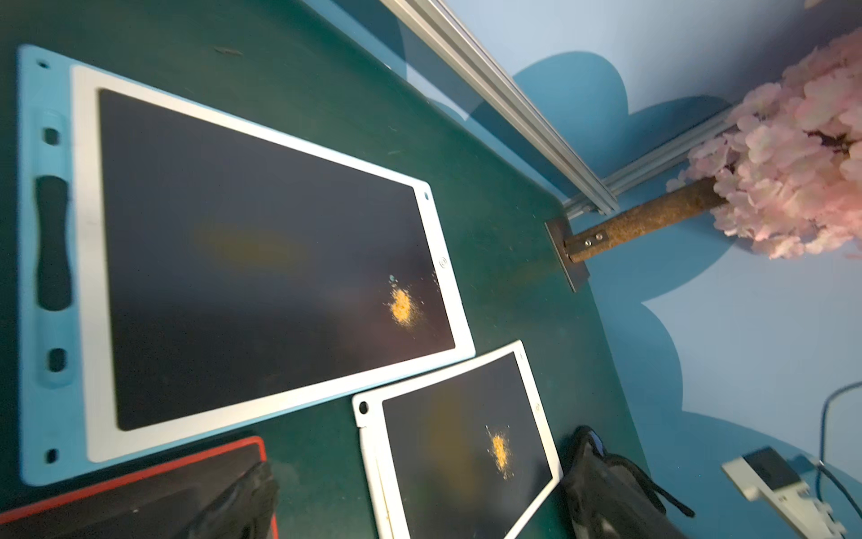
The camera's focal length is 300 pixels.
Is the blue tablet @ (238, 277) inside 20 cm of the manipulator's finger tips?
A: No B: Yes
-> B
